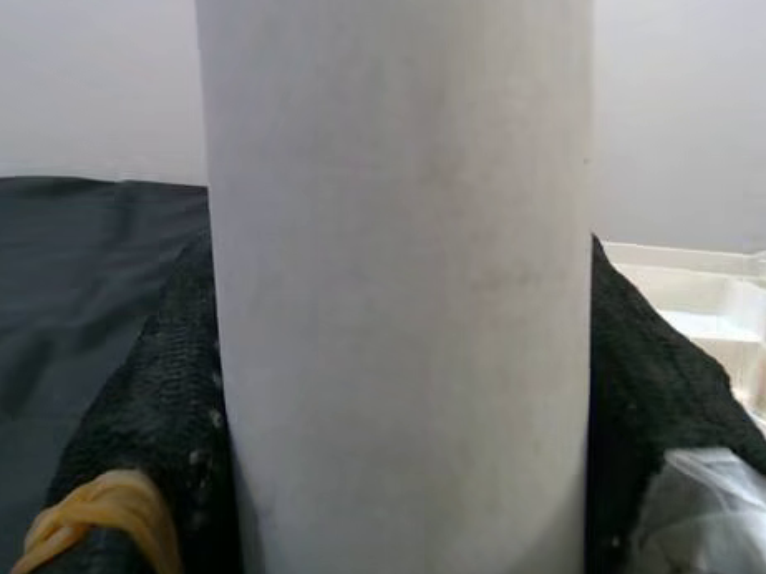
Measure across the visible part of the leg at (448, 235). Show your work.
True size ≈ 3.3 cm
Opposite edges: (214, 235), (589, 235)
Size in pixels = 589 - 214 = 375 px
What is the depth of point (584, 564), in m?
0.063
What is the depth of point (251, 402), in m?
0.059
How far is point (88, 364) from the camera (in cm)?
35.8
